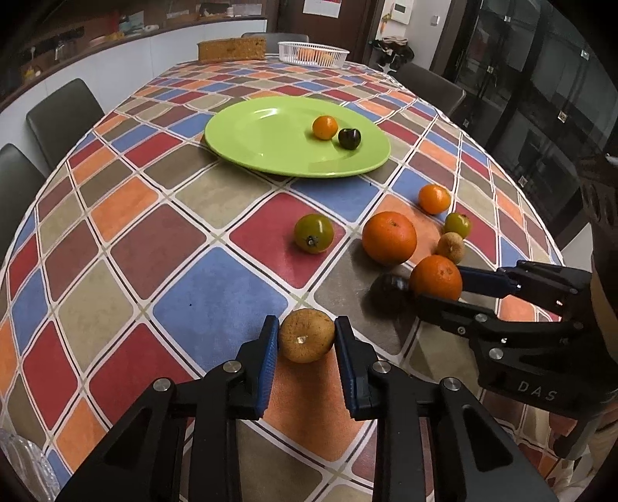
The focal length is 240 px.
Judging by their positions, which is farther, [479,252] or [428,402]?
[479,252]

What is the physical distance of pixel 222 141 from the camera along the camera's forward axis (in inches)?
8.37

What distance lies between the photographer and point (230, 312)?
13.7 centimetres

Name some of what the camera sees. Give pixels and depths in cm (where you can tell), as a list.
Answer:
- checkered tablecloth [216,309]: 13.7 cm
- white basket [313,51]
- dark fruit [350,138]: 23.7 cm
- green plate [270,143]: 24.0 cm
- small tangerine [325,126]: 23.9 cm
- woven box [232,48]

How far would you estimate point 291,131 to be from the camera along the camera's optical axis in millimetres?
261

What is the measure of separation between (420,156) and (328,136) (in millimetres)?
144

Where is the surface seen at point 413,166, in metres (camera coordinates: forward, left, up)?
(0.267, -0.138, 0.124)

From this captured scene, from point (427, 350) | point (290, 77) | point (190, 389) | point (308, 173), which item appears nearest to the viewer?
point (190, 389)

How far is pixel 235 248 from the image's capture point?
16.3 cm

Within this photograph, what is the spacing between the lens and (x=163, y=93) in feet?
1.209

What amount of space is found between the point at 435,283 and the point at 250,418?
0.128 meters

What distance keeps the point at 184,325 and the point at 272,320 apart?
2.37 inches

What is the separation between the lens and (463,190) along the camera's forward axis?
0.262 metres

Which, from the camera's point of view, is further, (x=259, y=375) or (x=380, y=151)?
(x=380, y=151)

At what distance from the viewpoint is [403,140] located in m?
0.311

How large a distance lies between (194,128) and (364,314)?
30.9 cm

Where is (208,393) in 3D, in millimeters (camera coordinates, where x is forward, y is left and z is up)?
(62, 31, -41)

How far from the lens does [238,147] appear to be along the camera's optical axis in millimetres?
216
